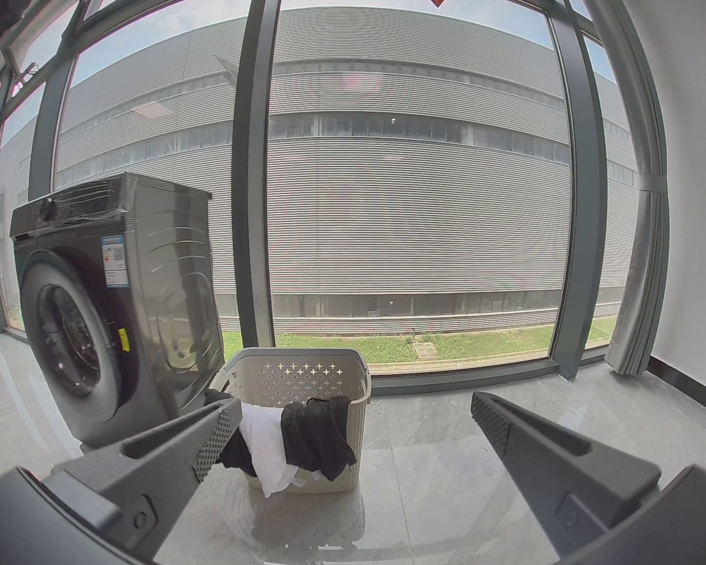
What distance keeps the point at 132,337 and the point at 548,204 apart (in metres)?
1.539

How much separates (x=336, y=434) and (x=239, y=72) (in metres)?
1.113

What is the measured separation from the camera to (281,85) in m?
0.758

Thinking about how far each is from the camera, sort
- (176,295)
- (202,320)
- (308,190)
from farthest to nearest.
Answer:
(308,190), (202,320), (176,295)

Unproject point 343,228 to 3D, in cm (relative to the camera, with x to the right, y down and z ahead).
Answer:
(-3.8, -20.1, 90.8)

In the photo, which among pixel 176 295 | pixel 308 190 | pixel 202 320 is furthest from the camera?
pixel 308 190

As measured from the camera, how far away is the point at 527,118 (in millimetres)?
810

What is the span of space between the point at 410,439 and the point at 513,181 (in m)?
1.096

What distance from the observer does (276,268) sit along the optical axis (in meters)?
0.925

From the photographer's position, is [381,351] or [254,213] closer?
[254,213]

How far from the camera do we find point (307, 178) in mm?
871

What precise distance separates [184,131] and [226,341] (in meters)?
0.918

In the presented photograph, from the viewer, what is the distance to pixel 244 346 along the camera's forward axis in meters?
0.854

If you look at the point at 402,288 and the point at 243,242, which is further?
the point at 402,288

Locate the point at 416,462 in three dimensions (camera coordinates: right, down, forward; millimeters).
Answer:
(198, 568, 655)

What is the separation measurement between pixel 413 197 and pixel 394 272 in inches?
11.73

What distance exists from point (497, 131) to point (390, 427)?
125.7cm

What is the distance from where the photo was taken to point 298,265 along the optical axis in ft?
3.032

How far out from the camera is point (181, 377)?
558 millimetres

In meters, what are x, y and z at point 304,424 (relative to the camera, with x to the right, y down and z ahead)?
(-0.098, 0.289, 0.455)

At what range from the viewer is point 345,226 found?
906mm

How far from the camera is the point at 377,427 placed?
81.8cm

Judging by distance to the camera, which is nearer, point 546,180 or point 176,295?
point 176,295
